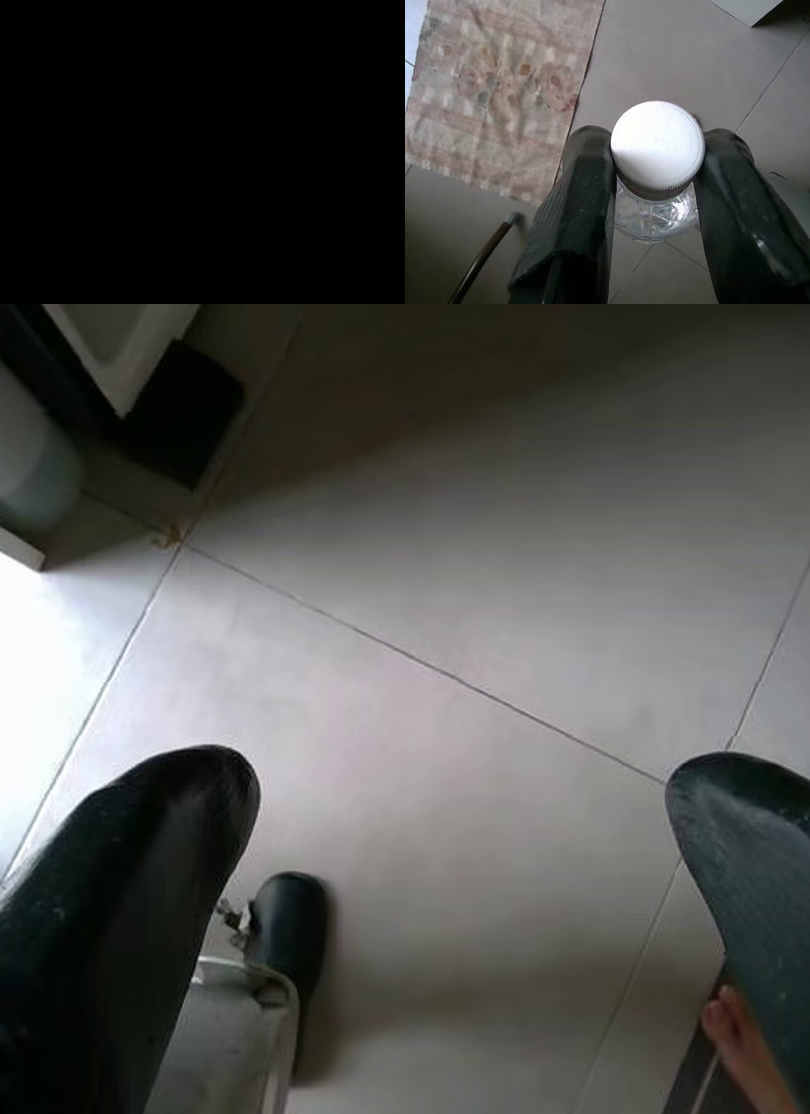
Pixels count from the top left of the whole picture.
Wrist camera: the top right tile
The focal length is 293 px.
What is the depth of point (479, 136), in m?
0.681
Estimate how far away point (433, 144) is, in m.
0.693
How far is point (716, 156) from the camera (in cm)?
7.5
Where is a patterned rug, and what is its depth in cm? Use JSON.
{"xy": [502, 66], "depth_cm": 66.3}
